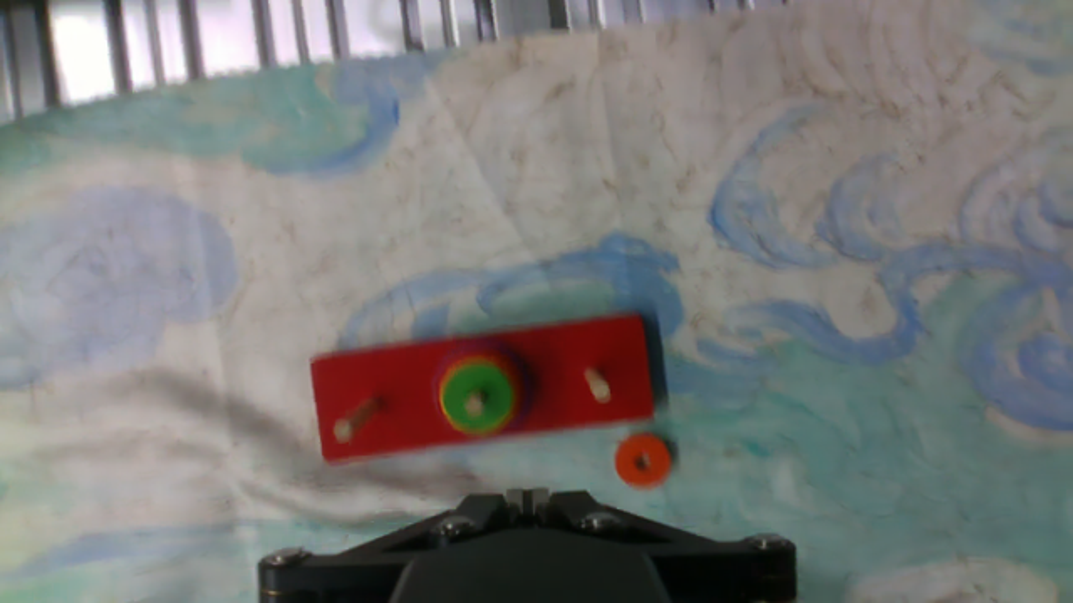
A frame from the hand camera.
If this photo were flipped vertically, which side of the orange disc @ (642, 454) would the green disc @ (478, 396) appear on, right or left? Left
If the green disc @ (478, 396) tows the orange disc @ (642, 454) behind it, which way is the pair heading in the image, right or left? Left
